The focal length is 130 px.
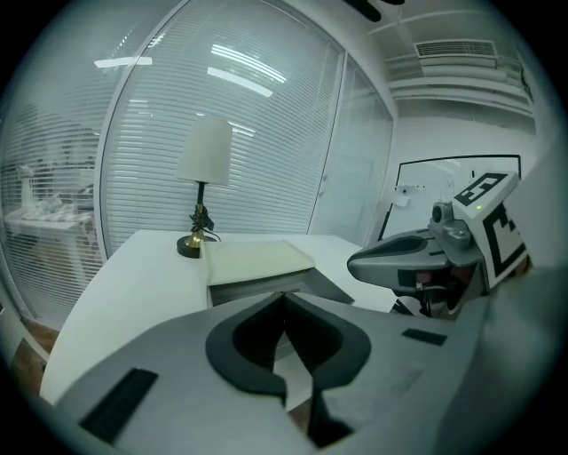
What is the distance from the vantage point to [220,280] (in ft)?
0.613

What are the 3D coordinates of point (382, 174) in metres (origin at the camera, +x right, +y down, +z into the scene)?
(1.122, -0.600, 1.267)

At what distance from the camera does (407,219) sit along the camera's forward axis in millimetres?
1028

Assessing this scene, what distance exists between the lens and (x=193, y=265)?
314 mm

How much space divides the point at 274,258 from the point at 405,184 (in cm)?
156.4

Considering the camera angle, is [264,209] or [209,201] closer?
[209,201]

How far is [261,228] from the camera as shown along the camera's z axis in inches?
27.82

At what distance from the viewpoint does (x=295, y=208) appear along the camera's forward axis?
78.1 centimetres

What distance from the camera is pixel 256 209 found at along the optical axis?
2.159ft

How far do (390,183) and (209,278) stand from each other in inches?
72.59

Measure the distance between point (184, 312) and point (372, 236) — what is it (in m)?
1.797

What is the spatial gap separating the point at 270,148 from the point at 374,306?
0.744 metres

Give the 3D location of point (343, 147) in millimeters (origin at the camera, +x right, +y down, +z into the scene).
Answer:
(413, -560, 821)

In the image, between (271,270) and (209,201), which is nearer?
(271,270)

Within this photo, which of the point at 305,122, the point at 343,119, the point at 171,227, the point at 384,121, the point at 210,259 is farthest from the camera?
the point at 384,121

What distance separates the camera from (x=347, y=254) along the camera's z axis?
2.212 feet

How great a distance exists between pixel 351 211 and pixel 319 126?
2.374 feet

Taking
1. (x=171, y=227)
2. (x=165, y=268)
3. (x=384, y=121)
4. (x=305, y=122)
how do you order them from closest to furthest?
1. (x=165, y=268)
2. (x=171, y=227)
3. (x=305, y=122)
4. (x=384, y=121)

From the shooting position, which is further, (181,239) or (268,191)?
(268,191)

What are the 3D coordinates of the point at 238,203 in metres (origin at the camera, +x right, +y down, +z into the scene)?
(-0.215, -0.109, 0.602)

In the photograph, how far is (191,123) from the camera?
388mm

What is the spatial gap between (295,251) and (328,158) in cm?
70.7

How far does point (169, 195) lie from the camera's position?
43.6 cm
